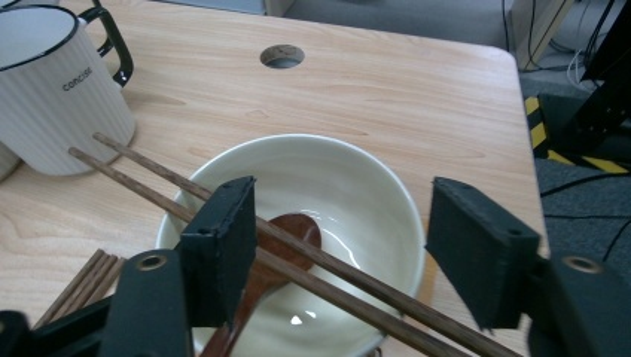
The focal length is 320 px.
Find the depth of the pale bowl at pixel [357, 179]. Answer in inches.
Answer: 7.2 in
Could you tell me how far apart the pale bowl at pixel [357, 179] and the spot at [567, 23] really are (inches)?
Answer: 70.0 in
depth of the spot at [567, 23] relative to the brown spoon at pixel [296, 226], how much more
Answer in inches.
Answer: 47.7 in
